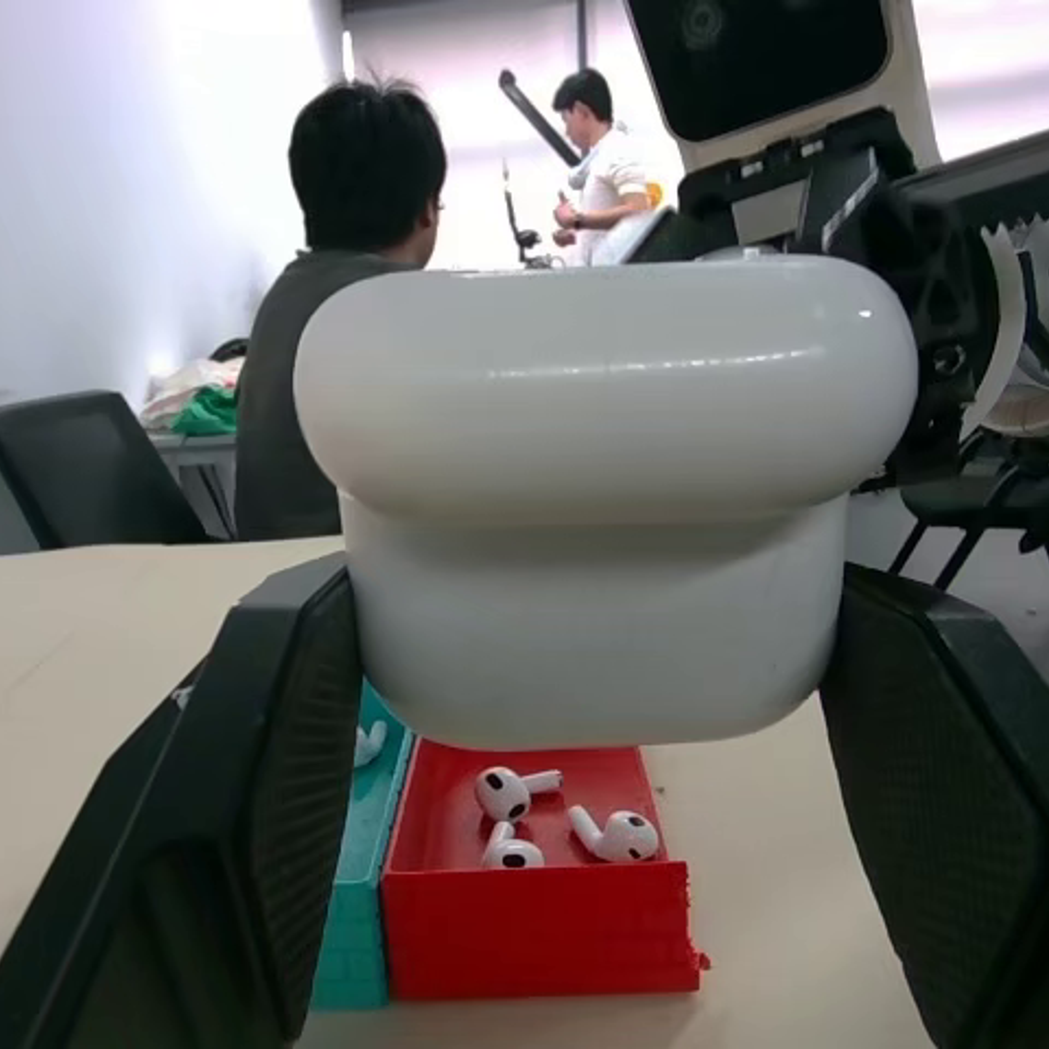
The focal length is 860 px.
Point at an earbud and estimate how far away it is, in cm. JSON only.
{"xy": [628, 840], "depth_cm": 25.8}
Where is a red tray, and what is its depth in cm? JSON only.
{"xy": [575, 927], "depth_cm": 21.2}
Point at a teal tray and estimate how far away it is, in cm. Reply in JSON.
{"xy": [350, 973], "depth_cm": 21.8}
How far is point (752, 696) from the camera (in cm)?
8.6
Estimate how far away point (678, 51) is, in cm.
15.3
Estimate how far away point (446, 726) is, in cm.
9.0
